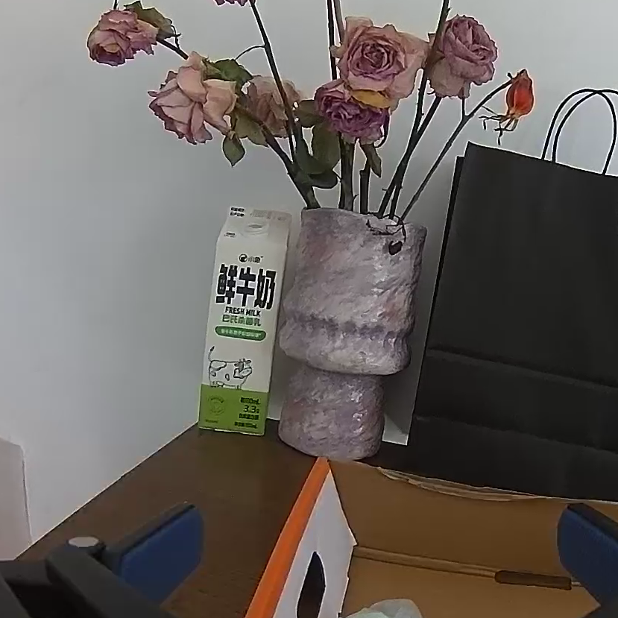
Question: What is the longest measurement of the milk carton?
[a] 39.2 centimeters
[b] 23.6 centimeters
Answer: b

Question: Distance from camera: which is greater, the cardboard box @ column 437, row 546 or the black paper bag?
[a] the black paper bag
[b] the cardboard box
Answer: a

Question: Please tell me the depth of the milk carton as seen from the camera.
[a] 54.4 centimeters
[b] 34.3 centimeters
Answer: a

